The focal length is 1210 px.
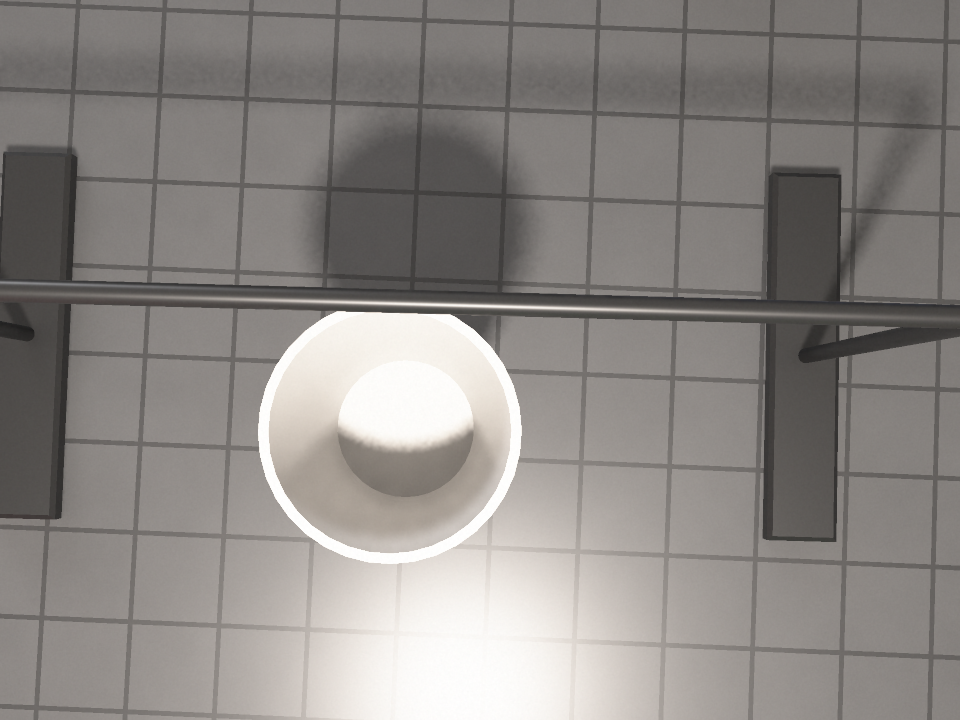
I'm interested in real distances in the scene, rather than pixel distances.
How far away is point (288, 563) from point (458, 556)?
75 millimetres

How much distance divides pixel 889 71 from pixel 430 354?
0.273 metres

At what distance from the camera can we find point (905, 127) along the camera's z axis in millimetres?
540

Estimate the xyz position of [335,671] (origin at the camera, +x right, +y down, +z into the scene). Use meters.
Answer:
(-0.063, 0.136, 0.530)

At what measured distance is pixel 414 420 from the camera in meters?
0.423

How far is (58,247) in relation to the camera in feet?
1.729

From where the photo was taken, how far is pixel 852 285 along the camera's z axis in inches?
21.13

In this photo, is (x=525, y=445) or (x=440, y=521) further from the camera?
(x=525, y=445)

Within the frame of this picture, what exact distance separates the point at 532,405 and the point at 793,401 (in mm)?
113

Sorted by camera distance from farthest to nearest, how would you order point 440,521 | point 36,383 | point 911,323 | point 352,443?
1. point 36,383
2. point 352,443
3. point 440,521
4. point 911,323

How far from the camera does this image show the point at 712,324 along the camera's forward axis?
0.536 meters

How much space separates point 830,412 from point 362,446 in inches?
8.53

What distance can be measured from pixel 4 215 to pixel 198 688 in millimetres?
223

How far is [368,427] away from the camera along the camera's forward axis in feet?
1.389

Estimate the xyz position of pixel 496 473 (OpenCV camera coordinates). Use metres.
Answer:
(0.005, 0.034, 0.361)

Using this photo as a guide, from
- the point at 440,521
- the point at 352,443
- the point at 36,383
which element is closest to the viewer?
the point at 440,521

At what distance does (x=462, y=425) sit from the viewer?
423 millimetres

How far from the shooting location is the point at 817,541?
52.1cm

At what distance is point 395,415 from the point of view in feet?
1.389

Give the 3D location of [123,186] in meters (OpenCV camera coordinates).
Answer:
(-0.159, -0.078, 0.540)

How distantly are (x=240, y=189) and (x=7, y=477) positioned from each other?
0.527 feet

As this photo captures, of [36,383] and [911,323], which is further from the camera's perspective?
[36,383]

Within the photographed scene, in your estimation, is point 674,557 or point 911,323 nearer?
point 911,323
